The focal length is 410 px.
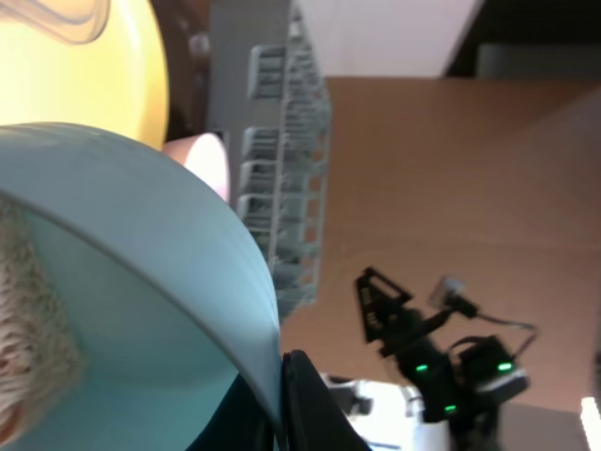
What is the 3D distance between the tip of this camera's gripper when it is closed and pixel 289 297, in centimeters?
68.5

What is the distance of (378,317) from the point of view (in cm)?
50.8

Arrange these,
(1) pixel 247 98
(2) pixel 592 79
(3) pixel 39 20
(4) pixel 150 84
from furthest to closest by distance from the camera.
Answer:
(2) pixel 592 79
(1) pixel 247 98
(4) pixel 150 84
(3) pixel 39 20

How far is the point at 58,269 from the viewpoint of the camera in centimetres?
12.6

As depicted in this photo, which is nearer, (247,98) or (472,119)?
(247,98)

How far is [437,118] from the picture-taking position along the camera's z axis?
1.060 m

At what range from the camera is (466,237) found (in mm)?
1054

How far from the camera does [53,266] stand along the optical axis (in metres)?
0.125

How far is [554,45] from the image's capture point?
0.983 meters

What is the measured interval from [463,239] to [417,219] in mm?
123

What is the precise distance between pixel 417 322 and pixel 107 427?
0.426 m

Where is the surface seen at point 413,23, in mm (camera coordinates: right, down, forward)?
(221, -398, 813)

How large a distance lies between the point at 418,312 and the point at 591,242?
2.437 ft

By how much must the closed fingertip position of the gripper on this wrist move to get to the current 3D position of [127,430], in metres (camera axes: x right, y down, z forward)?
(-0.050, 0.034, 0.035)

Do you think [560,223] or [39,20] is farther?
[560,223]

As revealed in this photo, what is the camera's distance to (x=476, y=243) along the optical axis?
1.050 metres

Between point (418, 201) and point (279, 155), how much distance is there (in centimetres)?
68.6

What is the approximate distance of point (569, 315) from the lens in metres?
1.012

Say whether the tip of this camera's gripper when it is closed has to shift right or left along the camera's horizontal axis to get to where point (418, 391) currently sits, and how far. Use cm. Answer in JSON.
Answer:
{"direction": "right", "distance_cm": 15.7}

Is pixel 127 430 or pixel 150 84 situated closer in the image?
pixel 127 430

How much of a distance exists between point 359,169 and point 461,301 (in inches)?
24.56

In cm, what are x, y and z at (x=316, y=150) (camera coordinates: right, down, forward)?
(3.3, -16.9, 92.9)

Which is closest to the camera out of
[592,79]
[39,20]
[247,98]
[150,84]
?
[39,20]

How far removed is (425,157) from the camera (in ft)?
3.503

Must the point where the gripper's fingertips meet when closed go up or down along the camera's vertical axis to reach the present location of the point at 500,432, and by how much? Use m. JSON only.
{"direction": "down", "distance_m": 0.217}

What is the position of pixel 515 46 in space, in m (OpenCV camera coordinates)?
(0.497, -0.415, 0.973)

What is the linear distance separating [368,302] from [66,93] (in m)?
0.393
